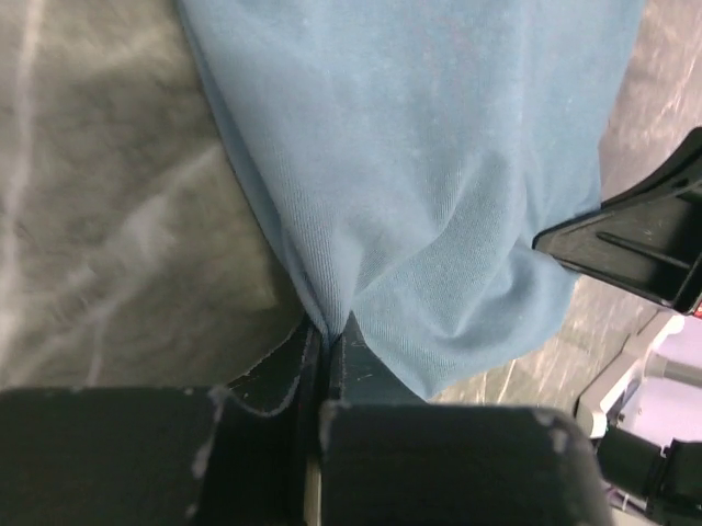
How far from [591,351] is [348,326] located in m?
0.399

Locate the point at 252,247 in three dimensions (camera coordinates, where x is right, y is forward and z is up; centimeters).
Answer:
(-2.9, 13.0, 0.6)

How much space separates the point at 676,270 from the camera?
0.230 m

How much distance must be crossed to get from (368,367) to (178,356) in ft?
0.199

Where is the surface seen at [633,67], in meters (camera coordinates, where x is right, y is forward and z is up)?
(0.214, 0.319, 0.149)

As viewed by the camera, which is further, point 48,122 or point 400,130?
point 400,130

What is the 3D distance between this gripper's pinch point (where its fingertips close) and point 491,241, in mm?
84

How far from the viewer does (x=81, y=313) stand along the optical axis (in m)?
0.101

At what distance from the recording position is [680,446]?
43.5 centimetres

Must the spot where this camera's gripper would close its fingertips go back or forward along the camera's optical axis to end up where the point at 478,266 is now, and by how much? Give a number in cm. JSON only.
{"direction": "forward", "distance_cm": 4.0}

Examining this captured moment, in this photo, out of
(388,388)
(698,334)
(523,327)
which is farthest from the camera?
(698,334)

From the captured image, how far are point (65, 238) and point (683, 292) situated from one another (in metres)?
0.276

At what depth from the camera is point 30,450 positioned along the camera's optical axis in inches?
1.20

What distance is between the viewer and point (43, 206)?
0.299 feet

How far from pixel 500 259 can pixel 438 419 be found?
17.7 centimetres

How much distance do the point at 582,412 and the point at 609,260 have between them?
25.4 cm

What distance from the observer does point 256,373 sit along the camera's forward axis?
0.088 m

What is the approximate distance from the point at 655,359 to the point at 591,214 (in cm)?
40.5

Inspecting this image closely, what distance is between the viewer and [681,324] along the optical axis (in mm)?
650

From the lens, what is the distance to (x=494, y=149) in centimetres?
17.8

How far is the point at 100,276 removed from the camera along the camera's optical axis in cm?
10.2

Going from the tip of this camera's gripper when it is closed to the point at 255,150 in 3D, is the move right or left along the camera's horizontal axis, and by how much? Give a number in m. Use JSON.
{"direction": "left", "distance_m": 0.020}

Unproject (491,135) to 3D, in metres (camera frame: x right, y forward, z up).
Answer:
(0.058, 0.175, 0.054)

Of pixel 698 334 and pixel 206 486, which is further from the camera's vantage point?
pixel 698 334

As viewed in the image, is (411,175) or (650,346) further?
(650,346)

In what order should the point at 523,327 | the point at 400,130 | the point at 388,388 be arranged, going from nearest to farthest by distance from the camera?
the point at 388,388
the point at 400,130
the point at 523,327

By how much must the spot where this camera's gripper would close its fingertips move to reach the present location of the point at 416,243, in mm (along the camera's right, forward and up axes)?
(31, 14, 26)
